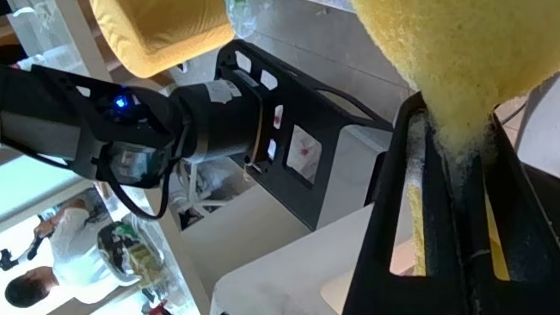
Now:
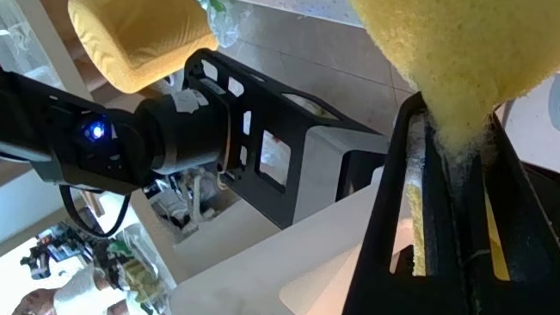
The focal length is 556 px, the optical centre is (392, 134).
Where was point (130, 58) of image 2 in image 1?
[146, 42]
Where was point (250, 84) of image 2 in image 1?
[284, 78]
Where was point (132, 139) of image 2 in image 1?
[165, 126]
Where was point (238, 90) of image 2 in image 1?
[272, 84]
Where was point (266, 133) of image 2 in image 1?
[296, 128]
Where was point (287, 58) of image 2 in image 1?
[303, 53]
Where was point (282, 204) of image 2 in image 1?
[309, 200]
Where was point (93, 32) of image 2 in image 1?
[111, 14]
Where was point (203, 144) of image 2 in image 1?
[234, 135]
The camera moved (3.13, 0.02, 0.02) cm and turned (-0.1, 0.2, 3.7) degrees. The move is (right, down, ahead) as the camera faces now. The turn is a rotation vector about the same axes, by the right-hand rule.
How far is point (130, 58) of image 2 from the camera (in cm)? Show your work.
In image 1: (146, 42)
Lens distortion: small
Corrected for the turn = (146, 42) rotated by (0.1, -0.2, -3.7) degrees = (138, 57)
Disparity in x = 138 − 130 = 8 px, too small to triangulate
Depth by eye ≈ 200.5 cm
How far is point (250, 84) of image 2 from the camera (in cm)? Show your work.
In image 1: (284, 78)
Lens distortion: small
Corrected for the turn = (284, 78) rotated by (0.1, -0.2, -3.7) degrees = (279, 84)
Disparity in x = 279 − 250 = 29 px
Pixels from centre = 279 − 392 = -113 px
Depth = (focal length × move right − pixels from centre × move ahead) ÷ disparity = (556 × 3.13 − (-113) × 0.02) ÷ 29 = (1740.28 − (-2.26)) ÷ 29 = 1742.54 ÷ 29 = 60.1 cm
